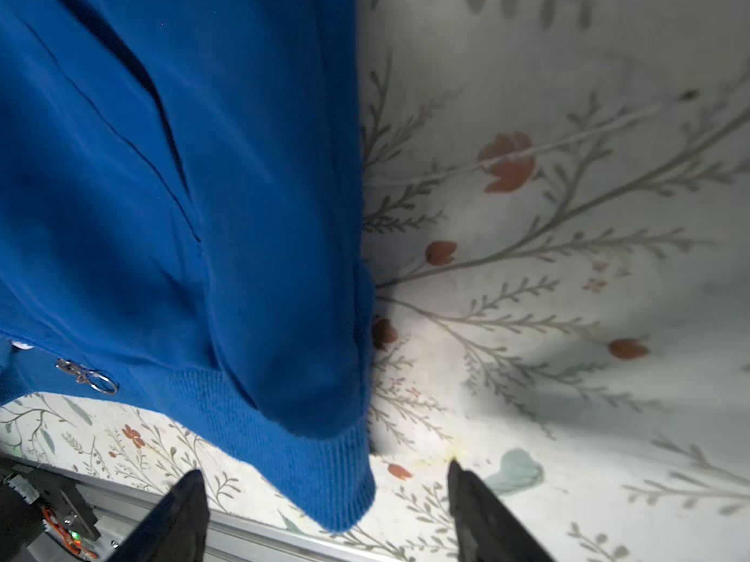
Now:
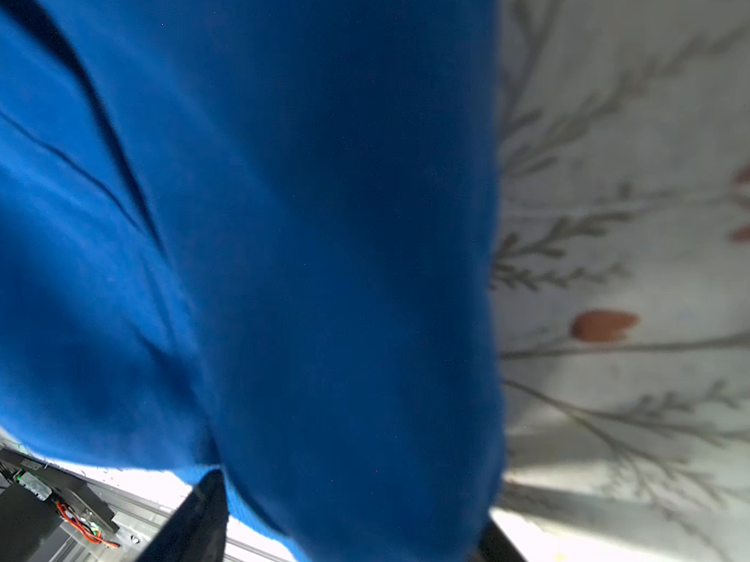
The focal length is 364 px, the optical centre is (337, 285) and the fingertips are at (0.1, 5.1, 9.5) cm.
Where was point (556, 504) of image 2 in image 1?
[443, 406]
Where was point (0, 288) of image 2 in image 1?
[74, 233]
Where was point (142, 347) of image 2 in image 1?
[163, 277]
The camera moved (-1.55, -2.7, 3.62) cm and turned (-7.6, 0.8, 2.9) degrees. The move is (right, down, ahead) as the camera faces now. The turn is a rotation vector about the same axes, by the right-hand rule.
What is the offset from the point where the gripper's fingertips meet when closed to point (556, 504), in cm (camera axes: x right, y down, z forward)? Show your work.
Same point in image 1: (443, 406)
Lens distortion: small
Corrected for the turn = (443, 406) rotated by (7.6, -0.8, -2.9) degrees = (439, 349)
Disparity in y = 349 - 504 = -155 px
Pixels from centre = 349 - 285 = 64 px
Depth = (focal length * move down - pixels from centre * move ahead) / disparity = (364 * (-2.7) - 64 * 3.62) / (-155) = (-982.8 - 231.68) / (-155) = -1214.48 / (-155) = 7.8 cm
Right of the camera: about 4.8 cm
Down from the camera: about 4.4 cm
Offset = (right, down, depth) - fingertips = (4.8, 4.4, 7.8) - (0.1, 5.1, 9.5) = (4.7, -0.7, -1.7) cm
Between the fingers? maybe
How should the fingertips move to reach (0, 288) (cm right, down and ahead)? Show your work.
Same point in image 1: (74, 233)
Lens distortion: small
Corrected for the turn = (74, 233) rotated by (7.6, -0.8, -2.9) degrees = (56, 196)
Disparity in y = 196 - 288 = -92 px
Pixels from centre = 196 - 285 = -89 px
Depth = (focal length * move down - pixels from centre * move ahead) / disparity = (364 * (-2.7) - (-89) * 3.62) / (-92) = (-982.8 - (-322.18)) / (-92) = -660.62 / (-92) = 7.2 cm
Right of the camera = (x - centre x) * depth / focal length = (0 - 337) * 7.2 / 364 = -6.7 cm
Down from the camera = (y - centre y) * depth / focal length = (288 - 285) * 7.2 / 364 = 0.1 cm
Offset = (right, down, depth) - fingertips = (-6.7, 0.1, 7.2) - (0.1, 5.1, 9.5) = (-6.8, -5.0, -2.3) cm
Between the fingers? no
